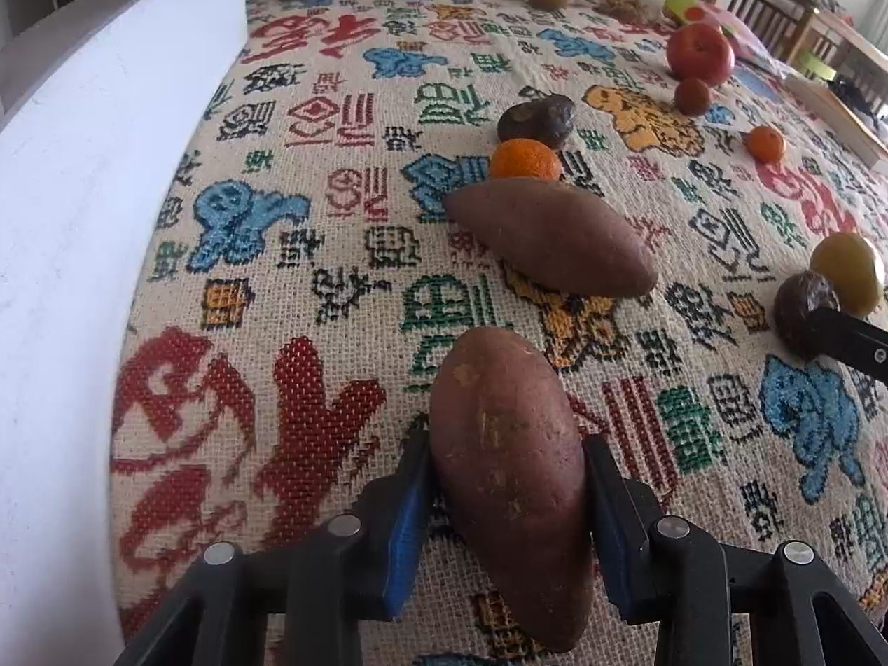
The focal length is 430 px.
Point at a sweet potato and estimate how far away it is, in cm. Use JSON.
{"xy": [508, 459], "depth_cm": 9.3}
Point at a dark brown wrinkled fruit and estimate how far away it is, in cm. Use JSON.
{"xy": [543, 120], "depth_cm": 19.6}
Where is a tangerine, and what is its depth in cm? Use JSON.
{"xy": [516, 155], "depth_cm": 17.8}
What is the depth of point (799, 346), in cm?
17.3
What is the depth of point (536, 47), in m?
0.311
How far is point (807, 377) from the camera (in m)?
0.174
